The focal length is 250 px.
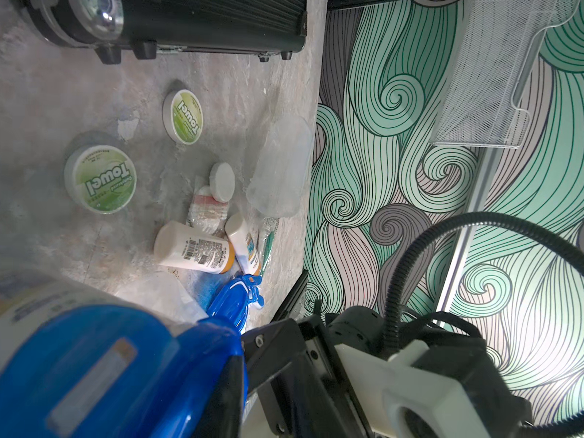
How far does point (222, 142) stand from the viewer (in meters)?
0.290

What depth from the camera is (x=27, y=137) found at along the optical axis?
12.3 centimetres

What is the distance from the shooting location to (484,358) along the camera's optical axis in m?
0.118

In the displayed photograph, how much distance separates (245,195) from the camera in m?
0.360

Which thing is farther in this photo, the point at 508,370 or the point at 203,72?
the point at 508,370

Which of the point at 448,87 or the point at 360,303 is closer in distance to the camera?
the point at 448,87

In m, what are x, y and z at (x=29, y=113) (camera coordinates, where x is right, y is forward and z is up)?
(-0.148, 0.122, 0.056)

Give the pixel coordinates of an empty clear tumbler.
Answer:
(280, 167)

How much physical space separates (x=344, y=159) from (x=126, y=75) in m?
0.645

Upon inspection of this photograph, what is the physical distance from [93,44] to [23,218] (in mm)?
100

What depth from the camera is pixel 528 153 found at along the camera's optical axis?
63.5 centimetres

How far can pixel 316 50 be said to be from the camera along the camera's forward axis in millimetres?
561

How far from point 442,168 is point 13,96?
30.89 inches

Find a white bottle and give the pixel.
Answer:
(14, 295)

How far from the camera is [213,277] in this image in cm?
31.1

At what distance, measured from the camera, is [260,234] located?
1.388ft

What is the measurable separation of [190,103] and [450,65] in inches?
25.31

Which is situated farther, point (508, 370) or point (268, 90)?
point (508, 370)

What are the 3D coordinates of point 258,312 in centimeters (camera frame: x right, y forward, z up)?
(-7.0, 48.3, -17.5)
